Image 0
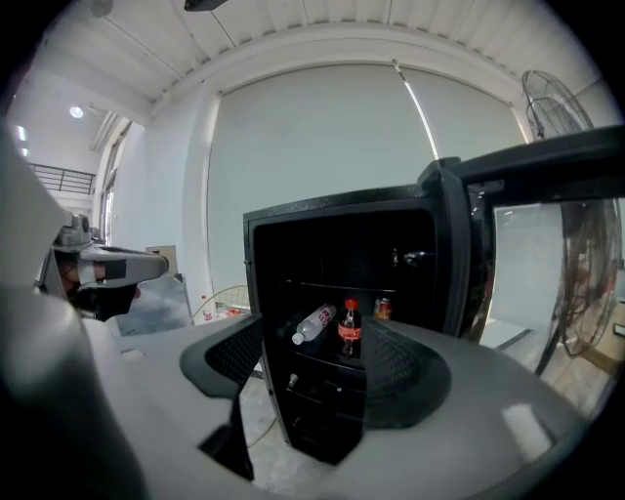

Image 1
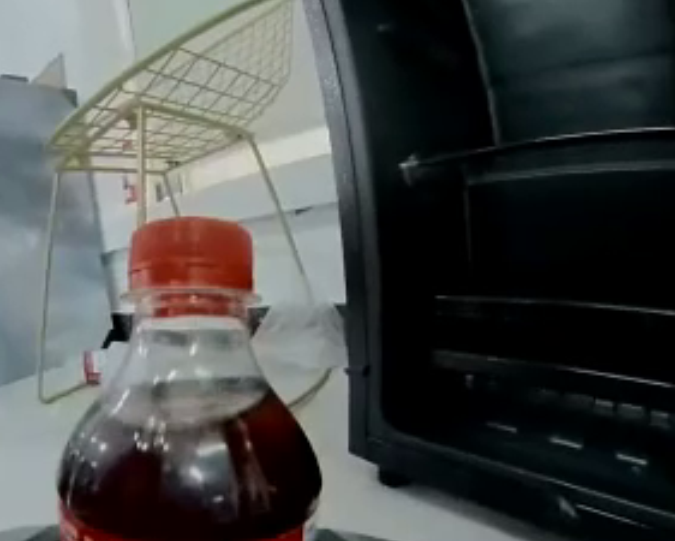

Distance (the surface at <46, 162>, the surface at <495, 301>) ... 1.06 m
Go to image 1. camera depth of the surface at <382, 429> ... 0.29 m
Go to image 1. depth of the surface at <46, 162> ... 0.78 m
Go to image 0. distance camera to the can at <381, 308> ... 0.41 m
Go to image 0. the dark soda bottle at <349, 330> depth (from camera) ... 0.32 m
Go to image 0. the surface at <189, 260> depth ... 0.94 m
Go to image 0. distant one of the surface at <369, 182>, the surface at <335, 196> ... the surface at <369, 182>
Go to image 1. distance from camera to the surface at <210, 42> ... 1.03 m
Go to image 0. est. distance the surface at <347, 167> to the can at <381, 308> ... 0.82 m
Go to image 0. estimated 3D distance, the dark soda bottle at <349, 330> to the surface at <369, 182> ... 0.83 m
